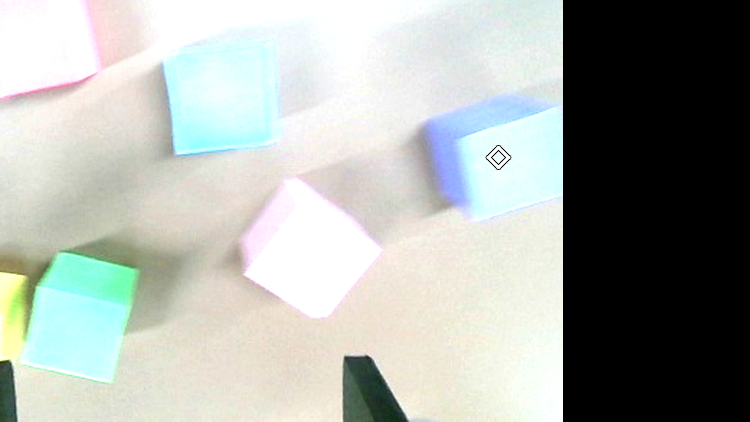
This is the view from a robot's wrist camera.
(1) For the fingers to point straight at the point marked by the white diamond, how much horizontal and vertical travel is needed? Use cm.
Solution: Adjust 19.5 cm right and 4.2 cm up.
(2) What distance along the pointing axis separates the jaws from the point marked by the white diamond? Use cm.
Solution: The point marked by the white diamond is 19.8 cm ahead.
